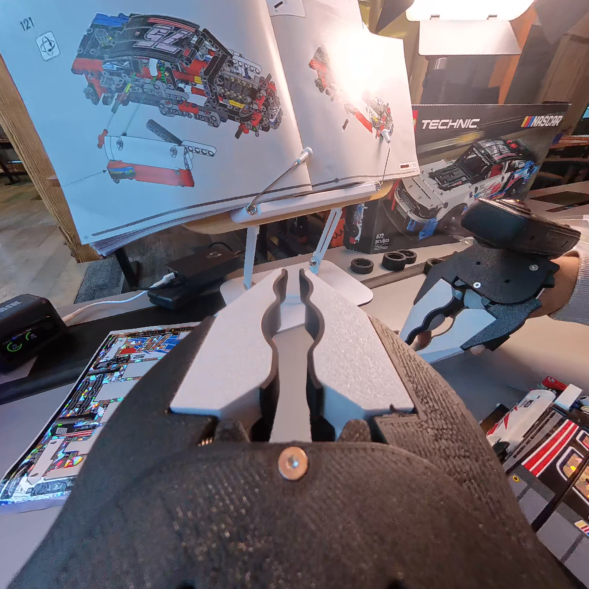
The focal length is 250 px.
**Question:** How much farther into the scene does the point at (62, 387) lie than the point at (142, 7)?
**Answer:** approximately 8.5 cm

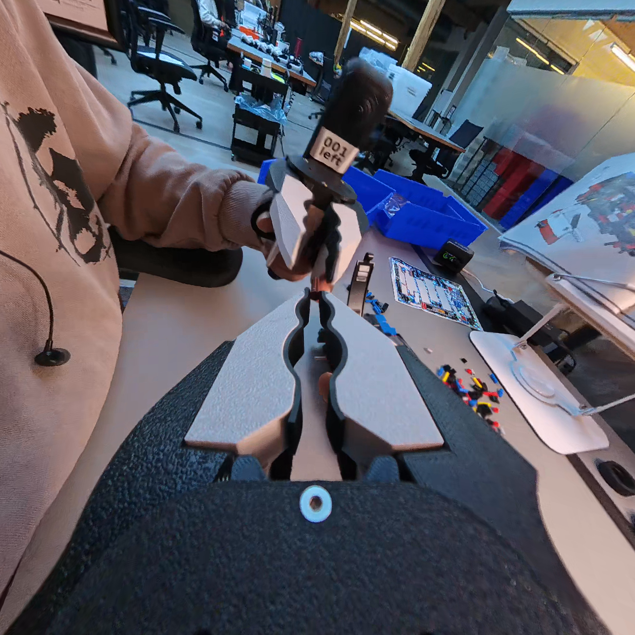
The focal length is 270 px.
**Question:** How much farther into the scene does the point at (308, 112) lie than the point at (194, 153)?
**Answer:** approximately 250.6 cm

